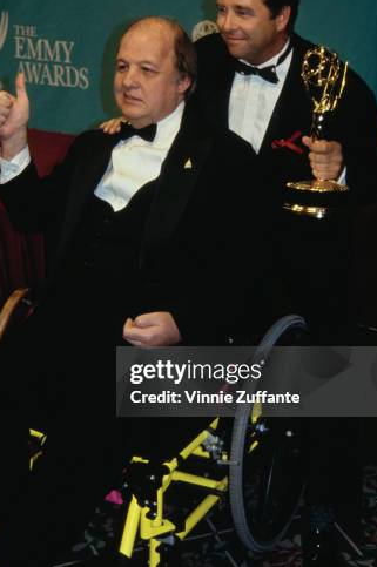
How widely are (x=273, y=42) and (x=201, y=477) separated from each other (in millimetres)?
1465

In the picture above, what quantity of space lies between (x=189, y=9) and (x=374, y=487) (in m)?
2.22

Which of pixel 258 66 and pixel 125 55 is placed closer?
pixel 125 55

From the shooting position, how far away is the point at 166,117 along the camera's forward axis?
230 centimetres

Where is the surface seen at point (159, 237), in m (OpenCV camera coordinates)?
(-0.09, -0.13, 2.19)

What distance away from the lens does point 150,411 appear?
6.54 ft

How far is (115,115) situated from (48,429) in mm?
2143

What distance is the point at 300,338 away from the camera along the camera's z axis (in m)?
2.32

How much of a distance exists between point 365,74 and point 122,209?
1.50 metres

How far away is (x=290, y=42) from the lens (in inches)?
104

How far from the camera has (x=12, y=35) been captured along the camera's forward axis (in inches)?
146

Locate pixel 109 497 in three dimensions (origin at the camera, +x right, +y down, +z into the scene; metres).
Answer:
(-0.29, 0.77, 2.76)

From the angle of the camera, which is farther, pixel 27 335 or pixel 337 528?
pixel 337 528

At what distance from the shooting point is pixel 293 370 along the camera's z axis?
2.34 m

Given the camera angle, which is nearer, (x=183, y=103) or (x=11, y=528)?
(x=11, y=528)

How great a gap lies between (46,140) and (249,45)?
4.96 ft

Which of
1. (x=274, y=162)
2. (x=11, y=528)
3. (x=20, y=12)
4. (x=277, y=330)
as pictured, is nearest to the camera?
(x=11, y=528)

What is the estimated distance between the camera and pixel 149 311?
7.17 feet

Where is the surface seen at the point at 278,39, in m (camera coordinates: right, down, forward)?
(0.31, -0.84, 2.58)

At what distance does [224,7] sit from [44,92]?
150cm

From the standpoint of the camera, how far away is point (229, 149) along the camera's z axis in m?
2.30

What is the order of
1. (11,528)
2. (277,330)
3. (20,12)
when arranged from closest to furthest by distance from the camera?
(11,528) → (277,330) → (20,12)

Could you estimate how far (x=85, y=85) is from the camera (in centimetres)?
368
